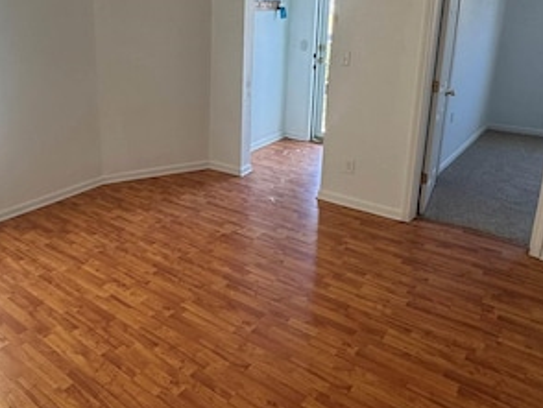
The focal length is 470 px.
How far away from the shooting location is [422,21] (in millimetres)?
3500

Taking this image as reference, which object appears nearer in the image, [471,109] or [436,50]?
[436,50]

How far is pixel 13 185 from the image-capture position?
11.8 feet

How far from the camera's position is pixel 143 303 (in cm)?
279

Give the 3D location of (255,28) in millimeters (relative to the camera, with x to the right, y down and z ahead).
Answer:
(-195, -1985, 5063)

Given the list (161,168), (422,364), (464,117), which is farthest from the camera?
(464,117)

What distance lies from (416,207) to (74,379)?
2.95 m

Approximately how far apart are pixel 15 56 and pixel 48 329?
85.0 inches

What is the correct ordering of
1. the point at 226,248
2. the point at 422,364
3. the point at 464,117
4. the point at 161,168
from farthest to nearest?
the point at 464,117, the point at 161,168, the point at 226,248, the point at 422,364

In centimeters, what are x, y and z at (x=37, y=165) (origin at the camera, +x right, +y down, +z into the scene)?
(-205, -33, 374)

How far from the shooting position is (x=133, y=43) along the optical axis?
4.06 metres

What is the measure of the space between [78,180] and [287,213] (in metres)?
1.95

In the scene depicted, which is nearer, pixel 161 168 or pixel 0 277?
pixel 0 277

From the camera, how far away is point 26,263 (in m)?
3.04

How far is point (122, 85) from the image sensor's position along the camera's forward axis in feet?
13.7

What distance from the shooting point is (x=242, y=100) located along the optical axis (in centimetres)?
456

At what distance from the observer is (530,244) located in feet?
12.4

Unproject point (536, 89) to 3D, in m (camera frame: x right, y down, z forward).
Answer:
(3.35, -1.60, 6.86)

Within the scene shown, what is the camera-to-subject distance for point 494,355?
9.04 feet

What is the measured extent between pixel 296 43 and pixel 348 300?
3731 millimetres

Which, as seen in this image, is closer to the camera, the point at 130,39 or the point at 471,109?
the point at 130,39

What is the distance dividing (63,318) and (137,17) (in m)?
2.77

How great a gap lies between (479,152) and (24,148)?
16.8ft
